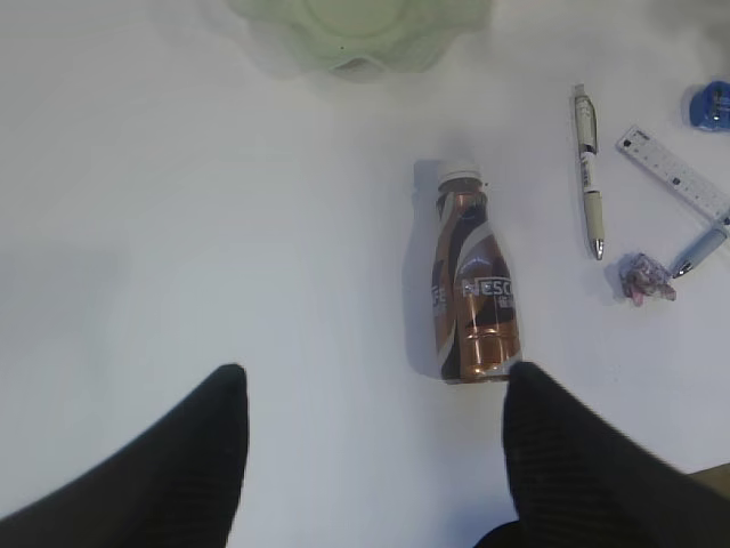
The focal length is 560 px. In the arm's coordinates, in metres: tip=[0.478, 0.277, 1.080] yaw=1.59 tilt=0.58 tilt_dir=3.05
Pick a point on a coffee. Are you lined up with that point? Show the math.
Coffee: at (468, 287)
Going straight down, the gripper lands at: (340, 383)
Offset right in the picture ≈ 0.085 m
Offset up in the picture ≈ 0.066 m
Picture right, in the arm's axes = (cos(yaw), sin(yaw)) = (cos(1.59), sin(1.59)) = (-0.019, 1.000)
Picture up, in the arm's axes = (-sin(yaw), cos(yaw)) = (-1.000, -0.019)
Move = offset right × picture right + offset up × picture up = 0.085 × (-0.019, 1.000) + 0.066 × (-1.000, -0.019) = (-0.068, 0.084) m
New position = tip + move = (0.478, 0.277) + (-0.068, 0.084) = (0.410, 0.361) m
Distance to move = √((-0.068)² + 0.084²) = 0.108 m
Lined up (within 0.02 m)? 0.108 ≥ 0.02, so no
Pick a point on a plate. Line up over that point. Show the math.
Plate: at (365, 27)
Going straight down, the gripper lands at: (340, 383)
Offset right in the picture ≈ 0.016 m
Offset up in the picture ≈ 0.294 m
Picture right, in the arm's axes = (cos(yaw), sin(yaw)) = (cos(1.59), sin(1.59)) = (-0.019, 1.000)
Picture up, in the arm's axes = (-sin(yaw), cos(yaw)) = (-1.000, -0.019)
Move = offset right × picture right + offset up × picture up = 0.016 × (-0.019, 1.000) + 0.294 × (-1.000, -0.019) = (-0.294, 0.010) m
New position = tip + move = (0.478, 0.277) + (-0.294, 0.010) = (0.184, 0.287) m
Distance to move = √((-0.294)² + 0.010²) = 0.294 m
Already lined up (within 0.02 m)? 0.294 ≥ 0.02, so no
